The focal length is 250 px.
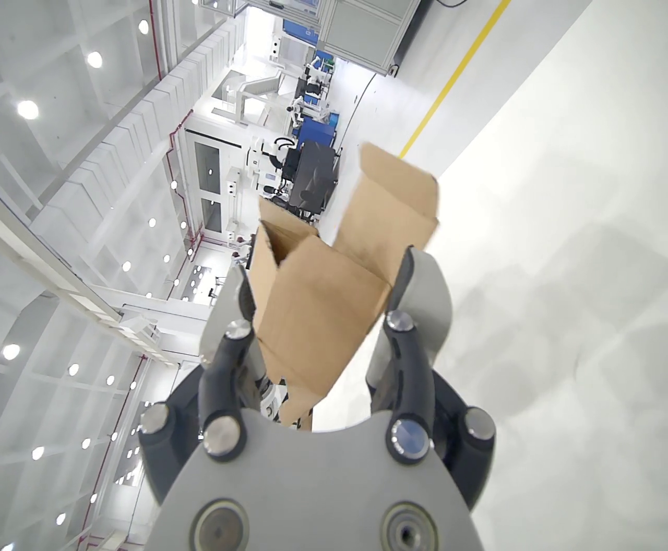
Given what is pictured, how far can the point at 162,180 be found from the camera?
5663mm

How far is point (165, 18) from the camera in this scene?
13.632 ft

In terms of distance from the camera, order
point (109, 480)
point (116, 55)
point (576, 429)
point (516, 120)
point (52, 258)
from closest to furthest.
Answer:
point (576, 429) < point (516, 120) < point (52, 258) < point (116, 55) < point (109, 480)

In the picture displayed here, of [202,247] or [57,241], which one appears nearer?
[57,241]

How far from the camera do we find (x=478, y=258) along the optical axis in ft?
0.931

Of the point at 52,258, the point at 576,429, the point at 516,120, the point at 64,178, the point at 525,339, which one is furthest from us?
the point at 64,178

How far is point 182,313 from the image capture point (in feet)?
16.409

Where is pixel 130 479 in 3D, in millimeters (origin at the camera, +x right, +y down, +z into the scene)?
(-4425, 4906, 5209)

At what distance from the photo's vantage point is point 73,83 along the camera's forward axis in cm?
340.2

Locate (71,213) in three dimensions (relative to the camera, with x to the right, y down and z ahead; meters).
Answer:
(-3.639, -0.742, 3.394)

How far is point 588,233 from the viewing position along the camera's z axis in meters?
0.181

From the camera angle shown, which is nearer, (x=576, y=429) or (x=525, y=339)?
(x=576, y=429)

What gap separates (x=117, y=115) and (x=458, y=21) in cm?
529.2

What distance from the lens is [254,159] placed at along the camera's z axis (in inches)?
152.18

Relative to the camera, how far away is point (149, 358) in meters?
6.488

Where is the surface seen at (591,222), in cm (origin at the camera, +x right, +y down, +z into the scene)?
(21.2, -3.4, 18.0)

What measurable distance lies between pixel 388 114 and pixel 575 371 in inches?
105.86

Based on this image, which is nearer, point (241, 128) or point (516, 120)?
point (516, 120)

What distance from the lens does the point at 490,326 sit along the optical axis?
25.1cm

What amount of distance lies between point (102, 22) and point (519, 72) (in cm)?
568.4

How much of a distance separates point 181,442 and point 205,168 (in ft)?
24.231

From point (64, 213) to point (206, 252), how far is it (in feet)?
11.841

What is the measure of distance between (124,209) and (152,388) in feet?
15.575
